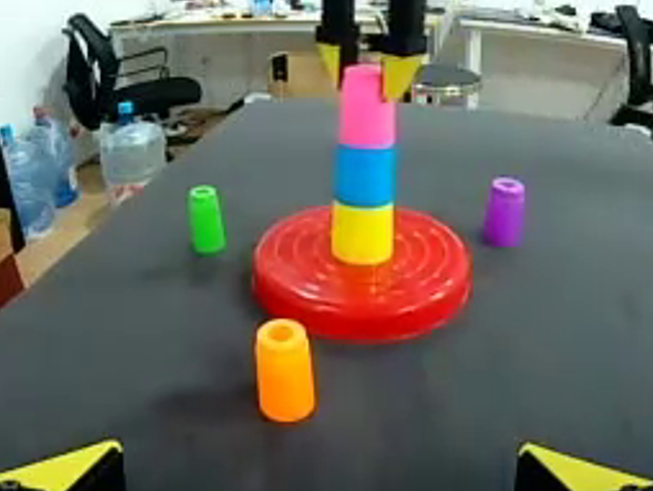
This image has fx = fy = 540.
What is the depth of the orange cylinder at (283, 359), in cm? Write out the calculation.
Physical size ~ 5.8 cm
Endpoints: (281, 319), (288, 419)
Size in pixels = sqrt((288 - 281)**2 + (419 - 319)**2) = 100 px
Depth = focal length * physical size / size in pixels = 540 * 5.8 / 100 = 31.3 cm
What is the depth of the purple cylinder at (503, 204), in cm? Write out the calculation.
Physical size ~ 6.1 cm
Endpoints: (503, 178), (503, 245)
Size in pixels = 245 - 178 = 67 px
Depth = focal length * physical size / size in pixels = 540 * 6.1 / 67 = 49.2 cm
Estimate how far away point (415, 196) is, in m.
0.591
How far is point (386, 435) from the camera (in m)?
0.293
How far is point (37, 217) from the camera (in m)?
2.094
